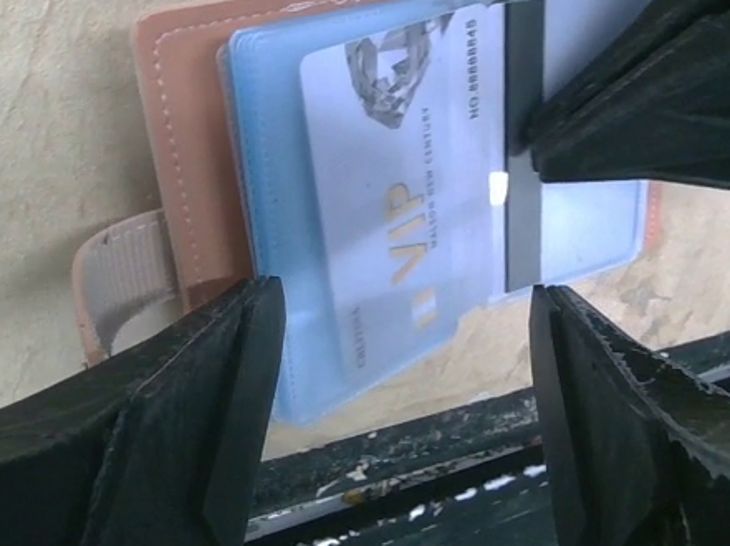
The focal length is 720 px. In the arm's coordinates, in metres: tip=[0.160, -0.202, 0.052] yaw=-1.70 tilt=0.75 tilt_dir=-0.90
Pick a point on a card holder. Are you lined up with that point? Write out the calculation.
Card holder: pixel (346, 351)
Where the gripper would land, going straight down: (353, 253)
Error right in the image ≈ -0.003 m
Error up in the image ≈ -0.026 m
Image right, in the arm's axes = (cos(yaw), sin(yaw)) = (cos(-1.70), sin(-1.70)) = (-0.129, -0.992)
Image up, in the arm's axes = (-sin(yaw), cos(yaw)) = (0.992, -0.129)
Move = error right · image right + error up · image up = -0.003 · (-0.129, -0.992) + (-0.026) · (0.992, -0.129) = (-0.025, 0.006) m
New position = tip + move = (0.160, -0.202) + (-0.025, 0.006) = (0.135, -0.196) m
Length of the move = √((-0.025)² + 0.006²) = 0.026 m
Lined up (within 0.02 m)? 0.026 ≥ 0.02, so no
